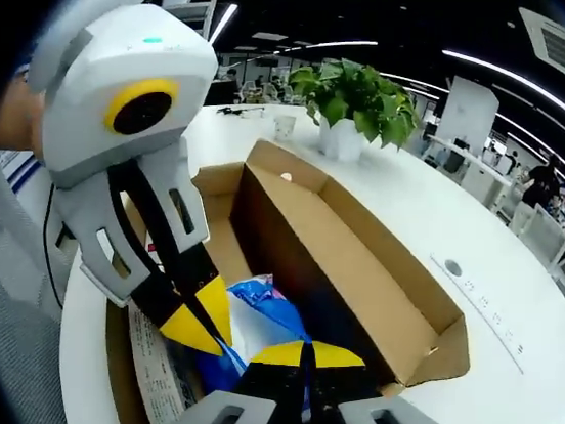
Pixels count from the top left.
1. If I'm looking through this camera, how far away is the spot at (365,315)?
12.2cm
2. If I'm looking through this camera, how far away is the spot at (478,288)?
24.4cm
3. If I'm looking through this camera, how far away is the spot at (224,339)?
11.4cm
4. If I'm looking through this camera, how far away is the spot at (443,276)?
26.5cm
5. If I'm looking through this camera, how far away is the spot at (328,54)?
506.3cm
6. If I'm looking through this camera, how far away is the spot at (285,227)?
19.0cm
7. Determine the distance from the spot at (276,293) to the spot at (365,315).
7.1cm
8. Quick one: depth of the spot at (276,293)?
16.2cm
